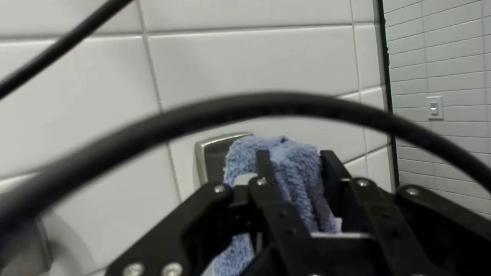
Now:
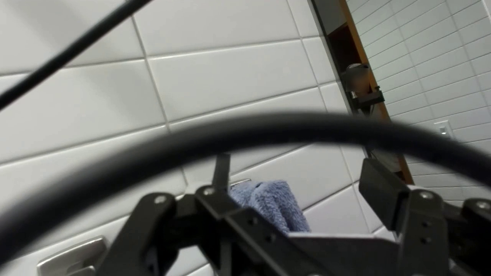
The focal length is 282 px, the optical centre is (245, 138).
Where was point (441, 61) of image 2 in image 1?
[454, 31]
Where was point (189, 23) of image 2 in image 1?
out of view
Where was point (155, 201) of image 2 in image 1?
on the gripper
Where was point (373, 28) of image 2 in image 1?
out of view
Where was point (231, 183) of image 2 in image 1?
[227, 134]
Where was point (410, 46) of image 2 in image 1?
[425, 8]
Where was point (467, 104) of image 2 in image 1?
[465, 83]
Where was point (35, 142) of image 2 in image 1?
out of view
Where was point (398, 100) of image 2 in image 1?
[396, 67]
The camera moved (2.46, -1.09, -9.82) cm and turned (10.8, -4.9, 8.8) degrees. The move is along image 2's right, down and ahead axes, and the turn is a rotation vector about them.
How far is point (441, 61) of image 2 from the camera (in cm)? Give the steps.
Match in image 1: (454, 31)
Lens distortion: small
Without the rotation = (454, 31) rotated by (-10.8, 4.9, -8.8) degrees = (463, 51)
Parallax in x = 463 - 441 = 22 px
Pixels from centre = 463 - 245 = 218 px
Depth = (focal length × move right - pixels from centre × move ahead) / parallax = (282 × 2.46 - 218 × (-9.82)) / 22 = (693.72 - (-2140.76)) / 22 = 2834.48 / 22 = 128.8 cm
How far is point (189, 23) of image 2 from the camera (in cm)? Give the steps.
Match in image 1: out of view, so can't triangulate
Estimated depth ≈ 34.1 cm
